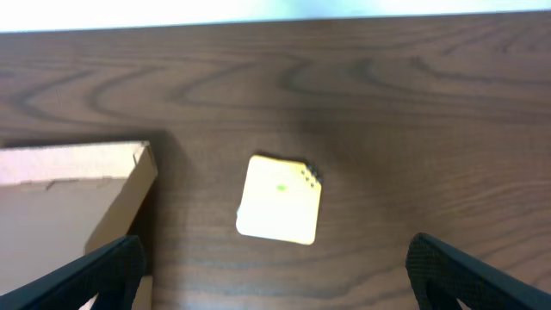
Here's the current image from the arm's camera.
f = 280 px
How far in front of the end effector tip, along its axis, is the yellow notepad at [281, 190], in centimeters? 18.1
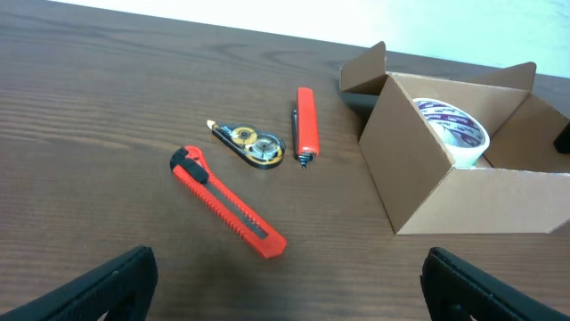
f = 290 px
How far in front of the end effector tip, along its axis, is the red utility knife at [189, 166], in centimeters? 17.6
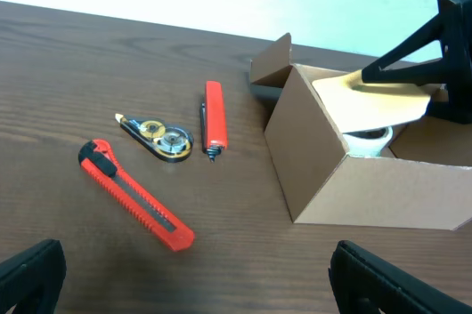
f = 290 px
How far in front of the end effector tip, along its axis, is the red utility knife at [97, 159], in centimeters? 17.6
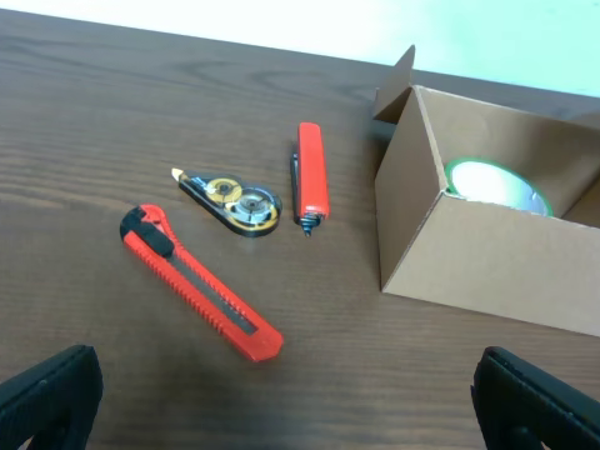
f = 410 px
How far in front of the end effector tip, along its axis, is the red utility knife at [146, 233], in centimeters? 17.6
